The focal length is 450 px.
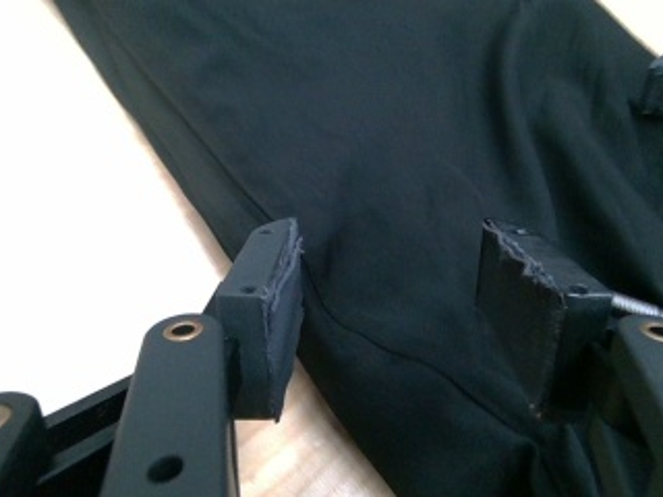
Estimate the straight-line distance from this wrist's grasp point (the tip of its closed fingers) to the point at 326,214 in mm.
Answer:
41

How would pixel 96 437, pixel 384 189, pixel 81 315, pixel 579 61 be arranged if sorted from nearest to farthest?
pixel 96 437
pixel 81 315
pixel 384 189
pixel 579 61

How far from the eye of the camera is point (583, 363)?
0.075 m

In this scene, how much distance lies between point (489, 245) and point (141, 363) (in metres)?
0.074

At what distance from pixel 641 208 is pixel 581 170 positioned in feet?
0.119

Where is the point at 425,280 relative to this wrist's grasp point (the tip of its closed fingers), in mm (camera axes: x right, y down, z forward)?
(18, 5, 40)

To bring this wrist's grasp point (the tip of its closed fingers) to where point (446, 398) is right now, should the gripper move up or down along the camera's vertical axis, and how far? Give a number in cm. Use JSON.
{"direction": "down", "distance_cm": 3.7}

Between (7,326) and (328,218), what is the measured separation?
0.295ft

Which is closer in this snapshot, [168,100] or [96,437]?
[96,437]

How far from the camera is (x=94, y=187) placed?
129mm

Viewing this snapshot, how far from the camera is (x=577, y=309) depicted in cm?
7.1

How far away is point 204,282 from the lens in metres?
0.130

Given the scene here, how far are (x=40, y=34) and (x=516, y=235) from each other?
0.496ft

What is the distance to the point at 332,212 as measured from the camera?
148mm

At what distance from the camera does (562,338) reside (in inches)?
2.89

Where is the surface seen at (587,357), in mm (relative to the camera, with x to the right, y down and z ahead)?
(43, 18, 74)

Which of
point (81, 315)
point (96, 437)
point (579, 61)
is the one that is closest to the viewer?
point (96, 437)

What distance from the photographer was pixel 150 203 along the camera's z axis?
13.3 cm

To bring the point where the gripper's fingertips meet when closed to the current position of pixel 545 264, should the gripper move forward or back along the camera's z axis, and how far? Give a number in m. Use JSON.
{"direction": "back", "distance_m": 0.030}

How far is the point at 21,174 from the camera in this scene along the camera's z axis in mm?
123

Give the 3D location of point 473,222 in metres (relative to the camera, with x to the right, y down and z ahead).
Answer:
(0.055, -0.010, 0.171)

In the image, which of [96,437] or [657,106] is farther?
[657,106]

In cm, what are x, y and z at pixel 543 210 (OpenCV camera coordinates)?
(9.1, -1.6, 18.8)

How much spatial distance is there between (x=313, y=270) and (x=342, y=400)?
3.8 cm

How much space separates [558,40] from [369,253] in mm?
186

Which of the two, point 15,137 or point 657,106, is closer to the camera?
point 15,137

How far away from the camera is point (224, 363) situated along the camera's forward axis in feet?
0.208
